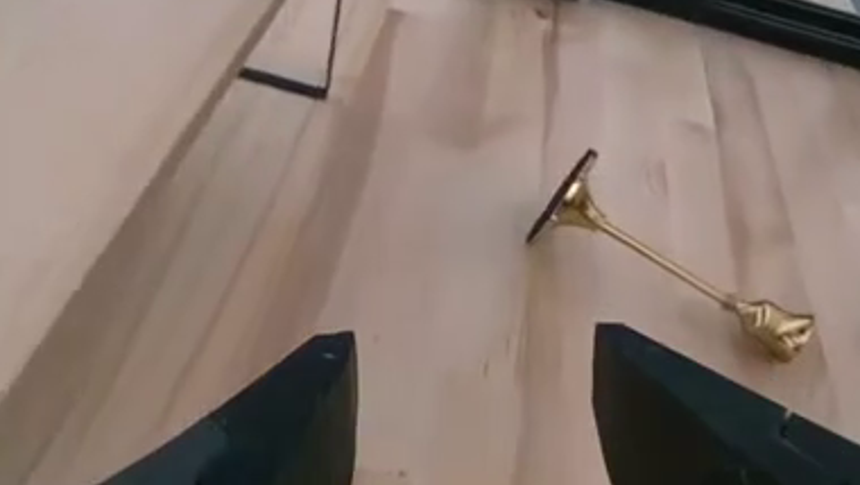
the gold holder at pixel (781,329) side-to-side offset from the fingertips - Right: 7.8 inches
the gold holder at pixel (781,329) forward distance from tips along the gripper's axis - 10.8 inches
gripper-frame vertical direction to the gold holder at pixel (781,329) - Down
